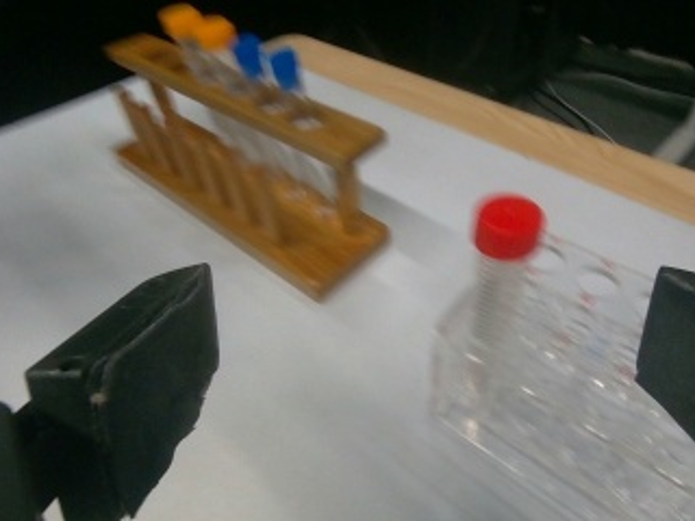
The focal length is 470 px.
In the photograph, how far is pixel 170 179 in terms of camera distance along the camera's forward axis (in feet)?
1.191

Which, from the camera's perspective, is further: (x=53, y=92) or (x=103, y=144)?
(x=53, y=92)

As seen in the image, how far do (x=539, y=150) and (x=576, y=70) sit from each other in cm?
167.8

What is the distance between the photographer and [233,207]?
1.090 ft

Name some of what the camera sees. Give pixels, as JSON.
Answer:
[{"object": "clear rack", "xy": [570, 367]}]

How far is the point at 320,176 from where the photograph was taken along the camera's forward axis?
0.301 meters

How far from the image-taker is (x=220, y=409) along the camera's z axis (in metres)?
0.243

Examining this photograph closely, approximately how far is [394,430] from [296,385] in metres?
0.057

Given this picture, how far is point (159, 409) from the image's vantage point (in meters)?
0.071

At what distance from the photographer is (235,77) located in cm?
28.9

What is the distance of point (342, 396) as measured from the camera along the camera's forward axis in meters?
0.242

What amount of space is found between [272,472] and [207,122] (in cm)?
33.3

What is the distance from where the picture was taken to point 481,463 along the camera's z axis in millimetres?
212

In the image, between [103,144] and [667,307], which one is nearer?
[667,307]

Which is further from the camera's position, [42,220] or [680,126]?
[680,126]

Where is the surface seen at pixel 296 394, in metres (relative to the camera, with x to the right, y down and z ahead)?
(-0.026, 0.069, 0.245)

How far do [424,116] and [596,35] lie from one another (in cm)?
185.1

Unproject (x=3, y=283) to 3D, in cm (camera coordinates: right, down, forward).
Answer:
(-22.3, 1.5, 32.1)
